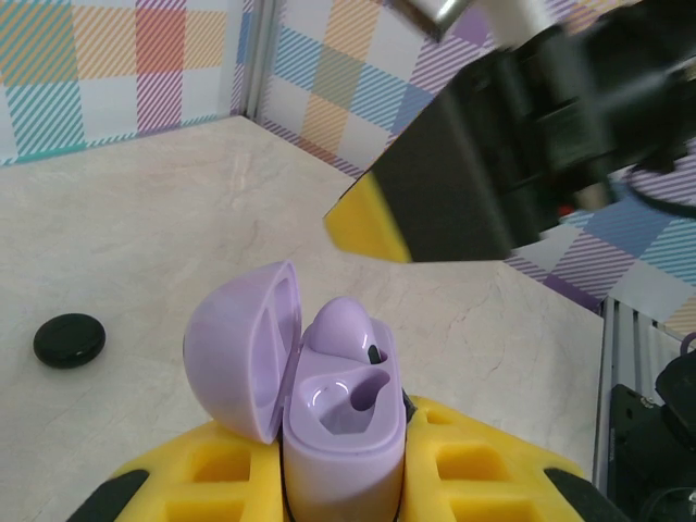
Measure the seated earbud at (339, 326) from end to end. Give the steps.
Physical size ≈ 1.2 cm
Endpoints: (314, 320), (373, 334)
Size in the image = √((373 - 314)² + (334 - 320)²) = 61 px
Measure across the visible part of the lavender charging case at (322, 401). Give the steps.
Physical size ≈ 4.5 cm
Endpoints: (227, 283), (400, 496)
Size in the image = √((400 - 227)² + (496 - 283)²) = 274 px
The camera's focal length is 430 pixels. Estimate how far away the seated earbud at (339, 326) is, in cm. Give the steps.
Depth = focal length × physical size / size in the image = 430 × 1.2 / 61 = 8.5 cm
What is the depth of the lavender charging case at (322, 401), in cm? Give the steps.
Depth = focal length × physical size / size in the image = 430 × 4.5 / 274 = 7.1 cm
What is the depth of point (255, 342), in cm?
6.5
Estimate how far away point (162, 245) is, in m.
0.474
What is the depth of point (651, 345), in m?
0.601
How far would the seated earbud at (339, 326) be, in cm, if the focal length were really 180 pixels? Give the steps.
Depth = focal length × physical size / size in the image = 180 × 1.2 / 61 = 3.5 cm
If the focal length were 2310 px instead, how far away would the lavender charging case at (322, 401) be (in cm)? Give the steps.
Depth = focal length × physical size / size in the image = 2310 × 4.5 / 274 = 37.9 cm
